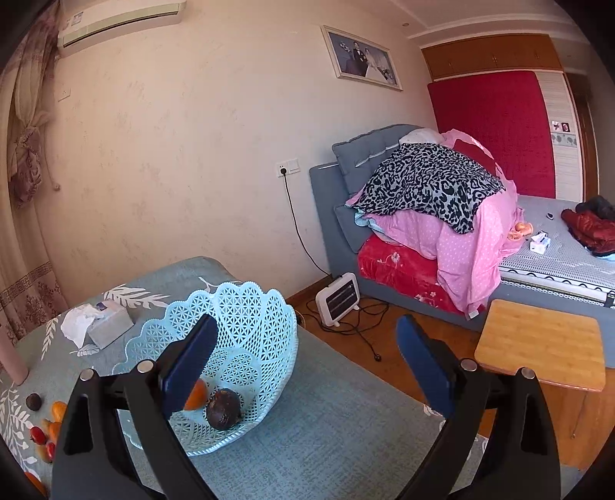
Is the spot at pixel <368, 159> more remote from the camera than the orange at pixel <197, 396>? -> yes
At which pixel can you see the basket, and how far away, in cm? -> <254, 319>, 25.9 centimeters
How far from the spot at pixel <437, 371> is the spot at pixel <443, 112>? Report lengths in cm. -> ~384.1 centimeters
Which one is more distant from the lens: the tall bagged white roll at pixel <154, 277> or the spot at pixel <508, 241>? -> no tall bagged white roll visible
At which pixel can you see a small heater, and how far away, in cm? -> <338, 300>, 136.9 centimeters
